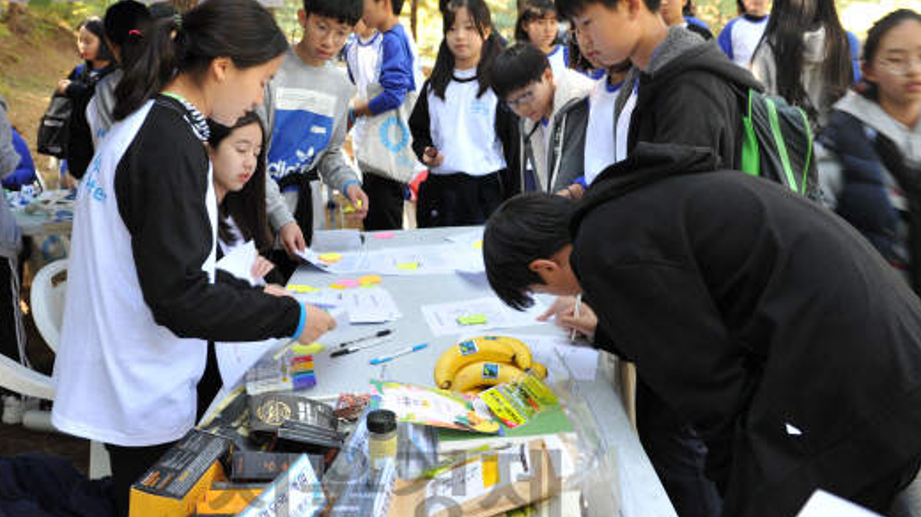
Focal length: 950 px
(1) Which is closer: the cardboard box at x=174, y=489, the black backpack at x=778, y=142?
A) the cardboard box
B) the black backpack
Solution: A
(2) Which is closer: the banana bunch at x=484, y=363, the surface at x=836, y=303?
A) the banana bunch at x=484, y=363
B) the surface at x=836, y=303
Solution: B
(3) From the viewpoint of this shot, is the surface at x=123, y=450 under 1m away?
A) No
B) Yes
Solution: A
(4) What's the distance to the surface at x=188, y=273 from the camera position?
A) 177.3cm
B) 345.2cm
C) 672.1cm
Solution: A
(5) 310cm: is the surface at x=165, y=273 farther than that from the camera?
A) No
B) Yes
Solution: A
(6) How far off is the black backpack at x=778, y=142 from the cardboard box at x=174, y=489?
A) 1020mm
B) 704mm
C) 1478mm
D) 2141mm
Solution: C
